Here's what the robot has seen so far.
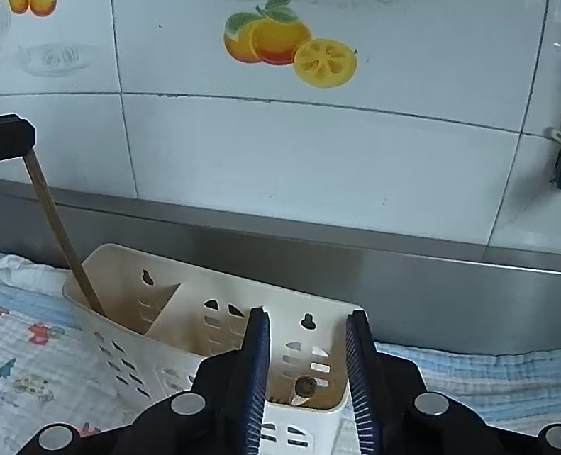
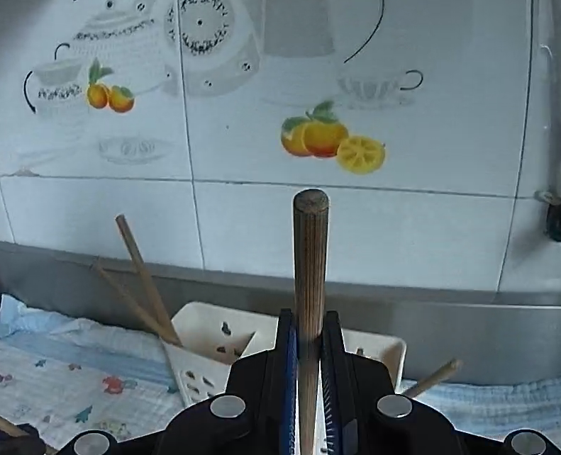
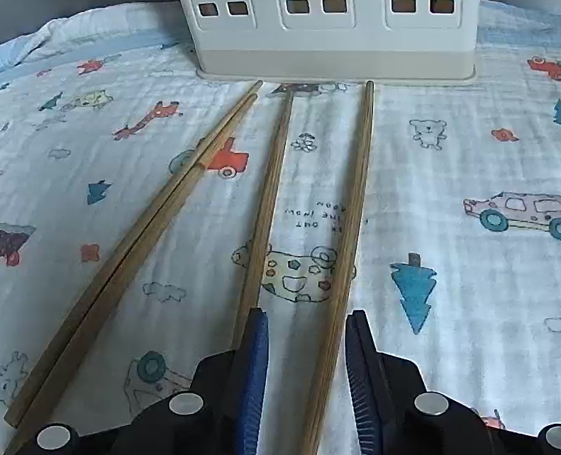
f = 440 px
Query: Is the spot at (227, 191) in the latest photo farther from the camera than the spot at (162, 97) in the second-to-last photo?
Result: no
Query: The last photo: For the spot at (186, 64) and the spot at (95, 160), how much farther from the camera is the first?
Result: about 6.5 centimetres
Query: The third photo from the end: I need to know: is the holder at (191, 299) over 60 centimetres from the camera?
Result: no
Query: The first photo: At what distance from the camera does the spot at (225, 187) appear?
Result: about 38.3 centimetres
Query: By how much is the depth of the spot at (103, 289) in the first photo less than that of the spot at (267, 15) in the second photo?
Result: 5.4 centimetres
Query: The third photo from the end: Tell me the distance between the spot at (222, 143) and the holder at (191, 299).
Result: about 13.3 centimetres
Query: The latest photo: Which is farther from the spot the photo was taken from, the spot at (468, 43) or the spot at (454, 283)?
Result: the spot at (468, 43)
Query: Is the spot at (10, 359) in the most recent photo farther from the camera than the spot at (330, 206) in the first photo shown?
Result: no
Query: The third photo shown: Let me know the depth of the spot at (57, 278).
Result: about 19.3 centimetres
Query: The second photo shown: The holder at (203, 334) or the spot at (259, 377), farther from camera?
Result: the holder at (203, 334)
